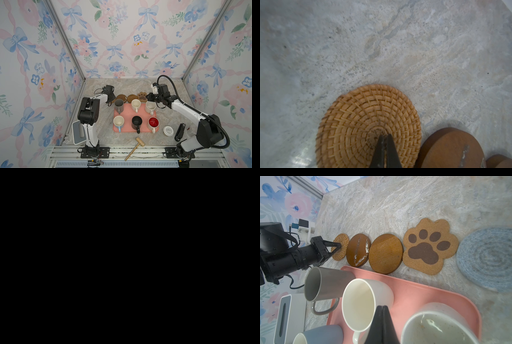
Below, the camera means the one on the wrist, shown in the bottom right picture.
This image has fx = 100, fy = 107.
**whats the distance gripper tips -> the grey-blue woven round at [498, 259]
No need to be exact.**
213 mm

